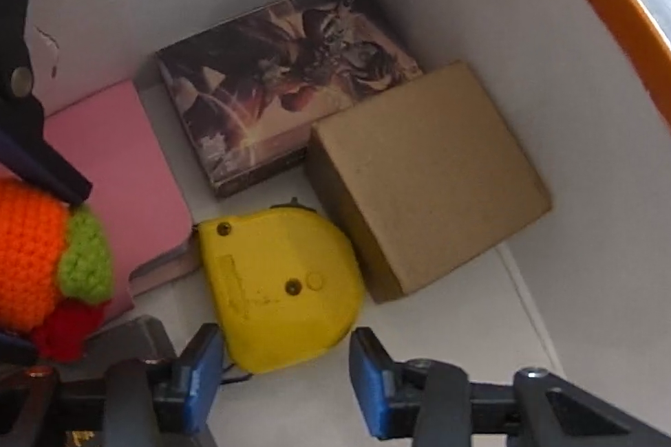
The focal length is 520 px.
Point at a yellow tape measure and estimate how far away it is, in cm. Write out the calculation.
Location: (280, 290)
Edges: (264, 209), (308, 360)
Apparent size = sqrt((308 - 264)^2 + (360 - 209)^2) = 157 px
Real size ≈ 4.9 cm
Depth = focal length * real size / apparent size = 520 * 4.9 / 157 = 16.2 cm
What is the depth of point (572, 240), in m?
0.136
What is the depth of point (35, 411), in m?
0.069
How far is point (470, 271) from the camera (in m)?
0.185
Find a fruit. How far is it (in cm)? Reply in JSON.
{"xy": [12, 256], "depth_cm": 11.6}
